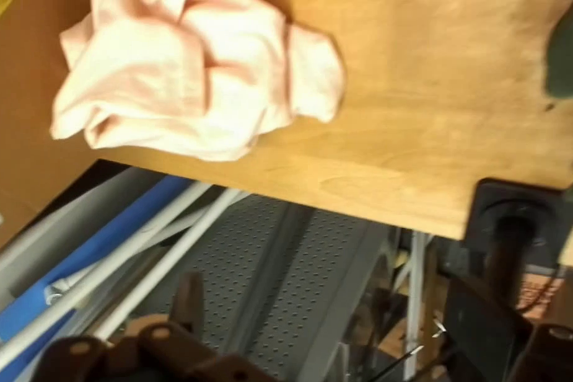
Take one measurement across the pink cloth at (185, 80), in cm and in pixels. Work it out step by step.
Actual size ≈ 22.3 cm
Endpoints: (65, 80), (344, 80)
Apparent size = 344 - 65 = 279 px
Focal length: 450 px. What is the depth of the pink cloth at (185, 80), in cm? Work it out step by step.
Depth = focal length · actual size / apparent size = 450 · 22.3 / 279 = 36.0 cm
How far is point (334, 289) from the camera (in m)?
1.11
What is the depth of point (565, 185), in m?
0.34
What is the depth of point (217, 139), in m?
0.39
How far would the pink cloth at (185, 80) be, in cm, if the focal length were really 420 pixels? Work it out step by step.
Depth = focal length · actual size / apparent size = 420 · 22.3 / 279 = 33.6 cm
